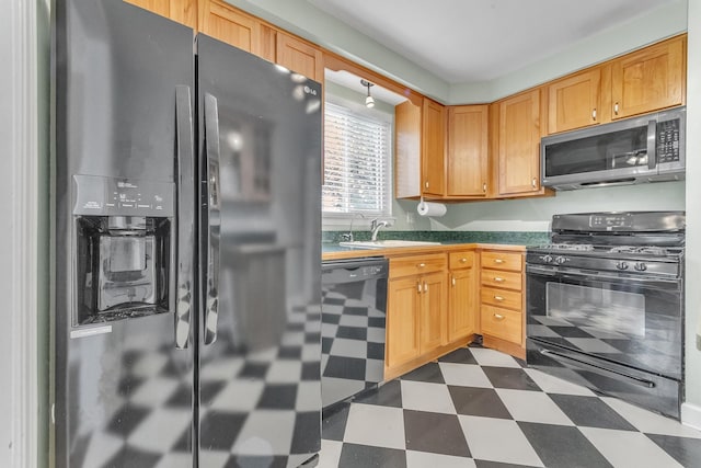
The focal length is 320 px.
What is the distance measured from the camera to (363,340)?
6.22 feet

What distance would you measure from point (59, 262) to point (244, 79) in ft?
2.54

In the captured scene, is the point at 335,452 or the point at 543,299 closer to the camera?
the point at 335,452

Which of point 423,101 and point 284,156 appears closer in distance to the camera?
point 284,156

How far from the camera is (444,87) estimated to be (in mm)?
3125

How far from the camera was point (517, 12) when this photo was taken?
2.14m

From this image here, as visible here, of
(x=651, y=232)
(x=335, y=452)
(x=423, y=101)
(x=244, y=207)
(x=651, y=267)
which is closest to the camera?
(x=244, y=207)

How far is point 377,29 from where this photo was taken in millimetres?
2299

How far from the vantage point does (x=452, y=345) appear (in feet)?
9.09

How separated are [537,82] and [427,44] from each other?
106 centimetres

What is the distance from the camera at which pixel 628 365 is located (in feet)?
6.53

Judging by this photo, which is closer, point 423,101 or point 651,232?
point 651,232

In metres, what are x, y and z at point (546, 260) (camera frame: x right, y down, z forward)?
(1.43, 0.19, 2.38)

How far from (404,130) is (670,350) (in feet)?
8.10

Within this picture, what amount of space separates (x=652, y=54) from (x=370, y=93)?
1.99 meters

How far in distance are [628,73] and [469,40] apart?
3.68 ft

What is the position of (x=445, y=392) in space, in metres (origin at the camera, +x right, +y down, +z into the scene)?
(0.61, 1.02, 2.08)

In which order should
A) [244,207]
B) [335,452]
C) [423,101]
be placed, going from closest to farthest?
1. [244,207]
2. [335,452]
3. [423,101]

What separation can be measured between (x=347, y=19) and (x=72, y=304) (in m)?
2.23

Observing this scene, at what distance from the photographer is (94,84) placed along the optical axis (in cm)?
84

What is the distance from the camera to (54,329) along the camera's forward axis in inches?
32.6

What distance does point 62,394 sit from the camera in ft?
2.71

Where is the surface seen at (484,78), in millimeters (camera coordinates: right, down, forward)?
(1277, -1480, 3080)
